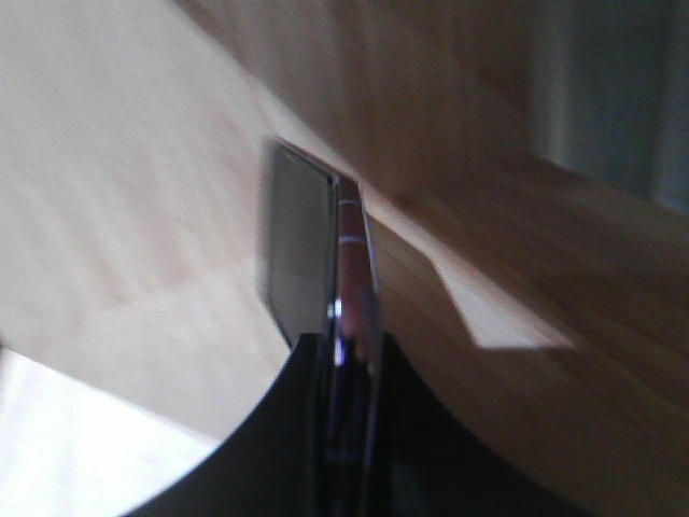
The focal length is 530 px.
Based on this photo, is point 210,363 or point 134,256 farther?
point 134,256

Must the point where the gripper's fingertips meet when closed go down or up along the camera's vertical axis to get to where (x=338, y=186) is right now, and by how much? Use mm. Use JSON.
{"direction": "up", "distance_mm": 47}

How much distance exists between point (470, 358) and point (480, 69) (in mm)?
155

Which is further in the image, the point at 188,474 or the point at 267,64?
the point at 267,64

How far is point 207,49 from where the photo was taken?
22.8 cm

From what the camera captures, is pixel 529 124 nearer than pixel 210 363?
No

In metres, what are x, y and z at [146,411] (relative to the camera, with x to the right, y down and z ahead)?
(-0.078, 0.067, 0.213)

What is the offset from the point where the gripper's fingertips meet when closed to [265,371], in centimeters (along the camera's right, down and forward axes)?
(-3.3, 2.3, 10.0)

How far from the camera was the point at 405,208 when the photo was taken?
0.30 metres

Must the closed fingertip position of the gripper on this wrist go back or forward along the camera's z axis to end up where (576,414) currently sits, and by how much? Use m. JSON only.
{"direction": "forward", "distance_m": 0.051}

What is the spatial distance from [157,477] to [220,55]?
0.17m

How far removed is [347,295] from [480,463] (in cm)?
3.7

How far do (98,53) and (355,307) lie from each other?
0.580 feet

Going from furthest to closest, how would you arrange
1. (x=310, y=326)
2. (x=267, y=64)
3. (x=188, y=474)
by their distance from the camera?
(x=267, y=64) → (x=310, y=326) → (x=188, y=474)

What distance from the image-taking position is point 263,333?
24.1 cm

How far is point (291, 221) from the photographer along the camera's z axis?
24.3 cm

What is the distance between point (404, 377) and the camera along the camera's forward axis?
89mm

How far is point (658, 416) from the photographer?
16.4 cm

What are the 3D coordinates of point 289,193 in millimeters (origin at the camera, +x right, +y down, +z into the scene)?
(-26, -22, 246)

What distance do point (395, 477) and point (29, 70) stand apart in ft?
0.69

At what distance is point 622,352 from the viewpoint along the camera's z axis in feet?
0.61

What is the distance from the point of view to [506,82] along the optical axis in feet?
0.96

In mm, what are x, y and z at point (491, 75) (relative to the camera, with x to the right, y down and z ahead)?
(78, -89, 288)

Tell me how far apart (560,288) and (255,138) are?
15.1 cm

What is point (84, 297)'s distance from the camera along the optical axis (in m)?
0.26

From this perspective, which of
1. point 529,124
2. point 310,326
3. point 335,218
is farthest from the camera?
point 529,124

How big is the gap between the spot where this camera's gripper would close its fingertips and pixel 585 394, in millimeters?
98
